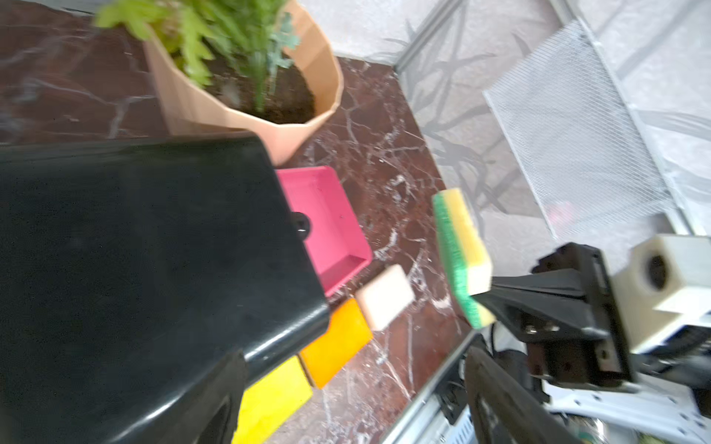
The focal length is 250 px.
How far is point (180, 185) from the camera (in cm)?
17.8
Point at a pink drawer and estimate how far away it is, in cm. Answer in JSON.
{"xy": [326, 222], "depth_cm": 43.4}
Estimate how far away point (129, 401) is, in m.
0.132
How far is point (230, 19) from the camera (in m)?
0.212
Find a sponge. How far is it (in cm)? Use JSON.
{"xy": [460, 249], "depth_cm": 17.2}
